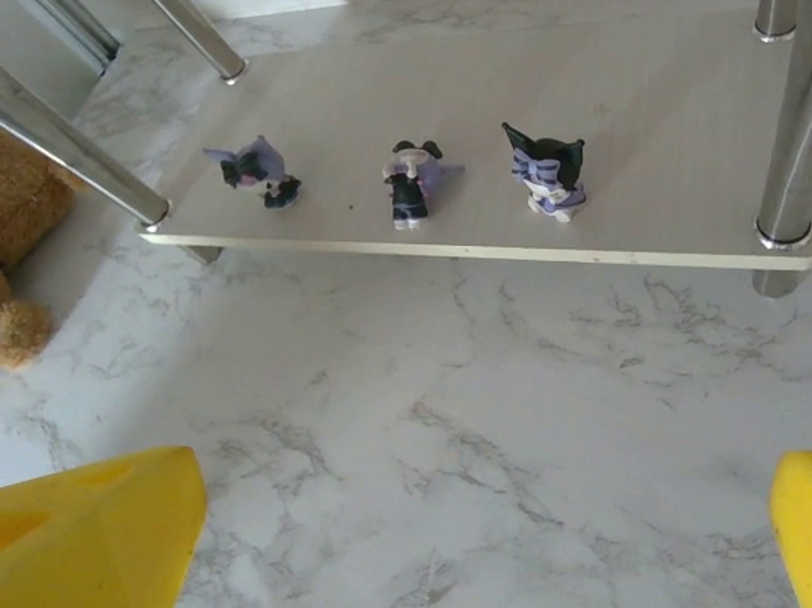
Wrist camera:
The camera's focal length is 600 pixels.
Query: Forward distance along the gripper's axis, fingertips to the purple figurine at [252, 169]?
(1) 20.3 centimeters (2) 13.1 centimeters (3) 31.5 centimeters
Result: 3
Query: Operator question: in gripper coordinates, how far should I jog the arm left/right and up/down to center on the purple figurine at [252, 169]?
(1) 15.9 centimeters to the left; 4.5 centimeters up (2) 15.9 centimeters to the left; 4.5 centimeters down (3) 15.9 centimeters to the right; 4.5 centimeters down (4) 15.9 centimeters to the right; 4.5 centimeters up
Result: 2
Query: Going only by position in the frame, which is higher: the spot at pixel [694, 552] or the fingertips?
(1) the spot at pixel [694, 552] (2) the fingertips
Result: 2
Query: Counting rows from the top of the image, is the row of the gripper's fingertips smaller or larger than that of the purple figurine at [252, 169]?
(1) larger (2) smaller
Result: 1
